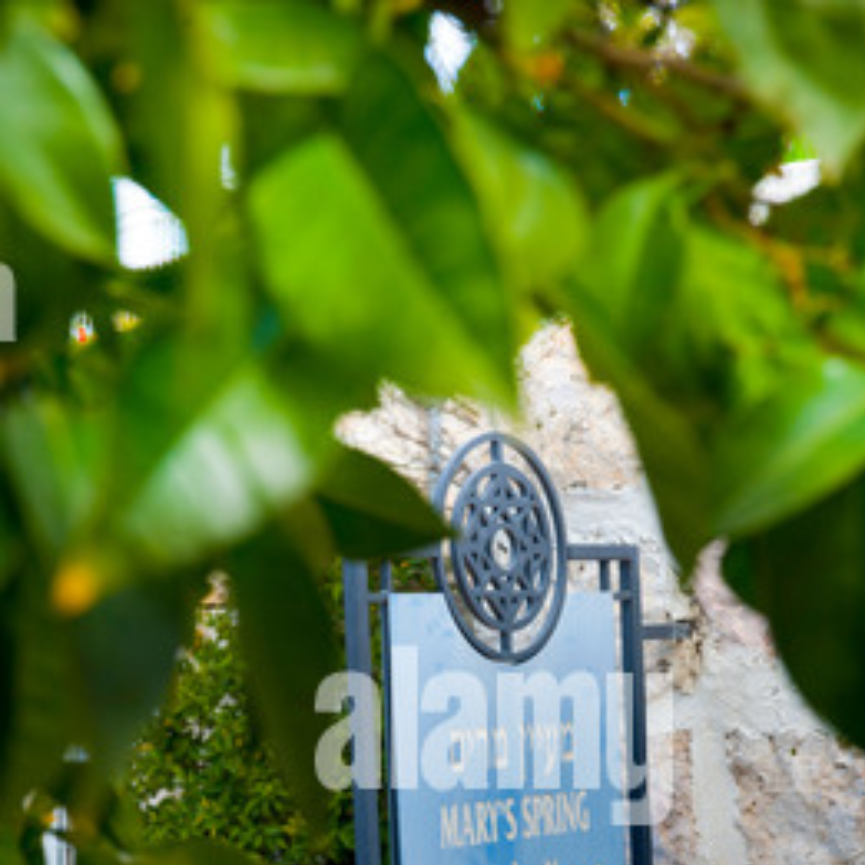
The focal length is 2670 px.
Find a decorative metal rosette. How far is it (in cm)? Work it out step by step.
Location: (502, 548)
Endpoints: (492, 435), (512, 661)
Size in the image = √((512 - 492)² + (661 - 435)²) = 227 px
True size ≈ 29.5 cm
Distance = focal length · true size / size in the image = 2670 · 29.5 / 227 = 347.0 cm
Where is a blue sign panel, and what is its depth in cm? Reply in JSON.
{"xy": [508, 803], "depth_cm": 340.3}
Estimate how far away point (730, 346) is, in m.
1.598
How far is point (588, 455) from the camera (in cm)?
364.8
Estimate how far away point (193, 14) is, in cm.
150.5
